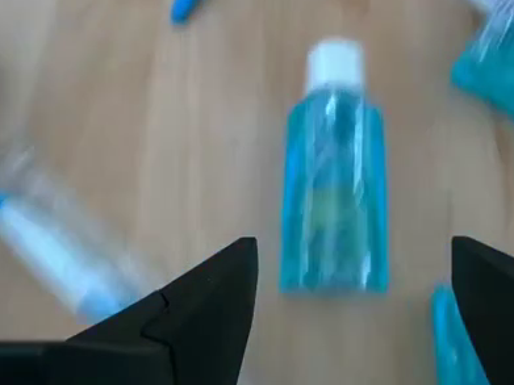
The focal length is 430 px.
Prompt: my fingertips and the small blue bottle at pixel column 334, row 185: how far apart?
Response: 33 mm

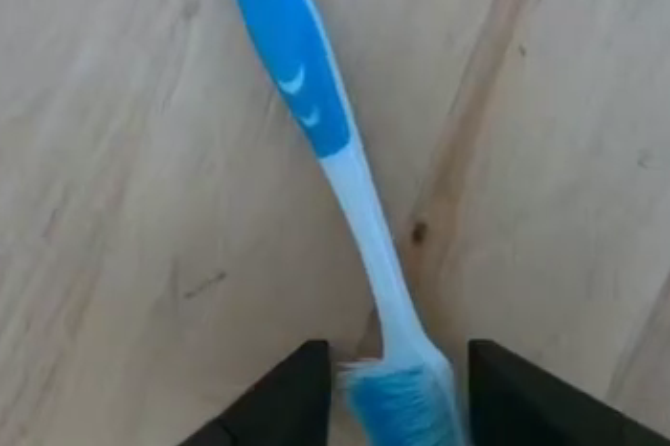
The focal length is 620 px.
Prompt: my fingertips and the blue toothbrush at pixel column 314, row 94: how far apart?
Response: 49 mm

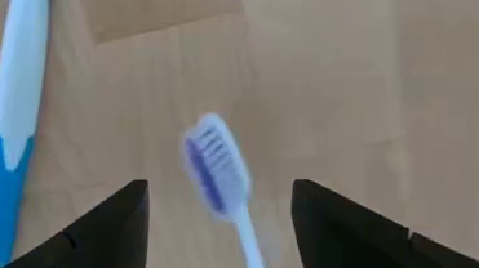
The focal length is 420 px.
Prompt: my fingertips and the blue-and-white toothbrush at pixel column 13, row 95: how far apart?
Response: 71 mm

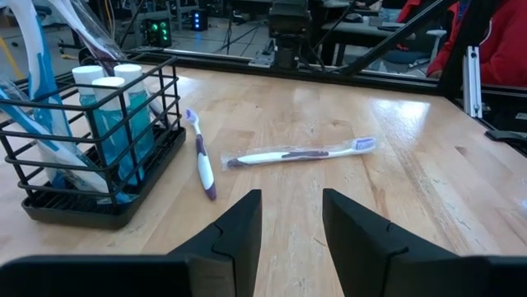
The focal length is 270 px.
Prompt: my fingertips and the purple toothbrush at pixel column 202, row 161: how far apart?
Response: 193 mm

